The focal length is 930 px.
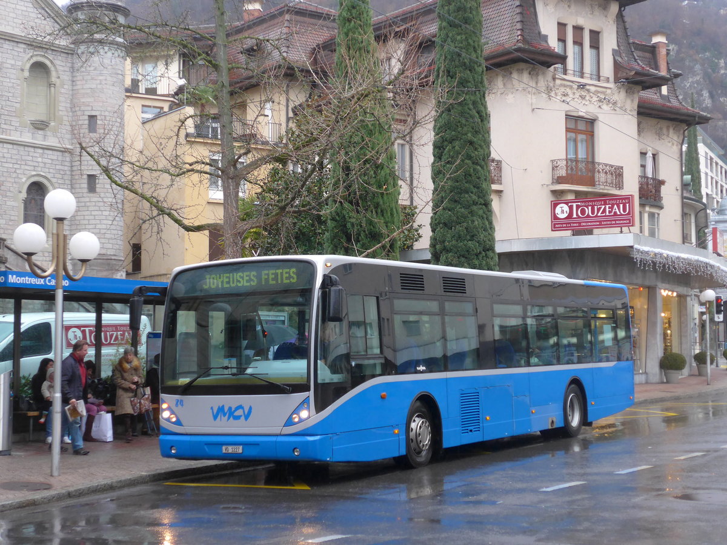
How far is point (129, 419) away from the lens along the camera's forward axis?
16.1m

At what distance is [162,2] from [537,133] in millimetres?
18750

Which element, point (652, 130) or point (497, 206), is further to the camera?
point (652, 130)

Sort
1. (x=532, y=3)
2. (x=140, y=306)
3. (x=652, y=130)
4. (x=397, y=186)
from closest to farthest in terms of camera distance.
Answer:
(x=140, y=306) → (x=397, y=186) → (x=532, y=3) → (x=652, y=130)

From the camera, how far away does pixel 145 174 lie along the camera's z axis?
3694 cm

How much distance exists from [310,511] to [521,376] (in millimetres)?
6631

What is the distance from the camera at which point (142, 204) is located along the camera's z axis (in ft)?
135

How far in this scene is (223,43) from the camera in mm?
16953

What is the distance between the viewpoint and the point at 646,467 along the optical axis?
40.2 feet

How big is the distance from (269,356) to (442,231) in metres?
14.8

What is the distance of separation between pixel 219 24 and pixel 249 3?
78cm

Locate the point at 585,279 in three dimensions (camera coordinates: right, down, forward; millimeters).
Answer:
(6999, 220, 29312)

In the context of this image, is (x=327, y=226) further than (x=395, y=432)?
Yes

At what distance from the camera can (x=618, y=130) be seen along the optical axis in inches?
1383

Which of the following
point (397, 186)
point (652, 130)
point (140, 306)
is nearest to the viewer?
point (140, 306)

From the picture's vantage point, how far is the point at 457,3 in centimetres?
2609

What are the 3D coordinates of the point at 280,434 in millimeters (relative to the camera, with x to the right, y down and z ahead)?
(-983, 1912, 10969)

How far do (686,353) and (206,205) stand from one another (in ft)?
66.4

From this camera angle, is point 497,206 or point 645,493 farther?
point 497,206

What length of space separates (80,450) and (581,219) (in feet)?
61.6

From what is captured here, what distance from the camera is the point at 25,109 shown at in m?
41.2

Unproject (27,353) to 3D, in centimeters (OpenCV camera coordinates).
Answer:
(-583, 140, 1614)

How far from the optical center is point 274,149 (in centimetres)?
1659
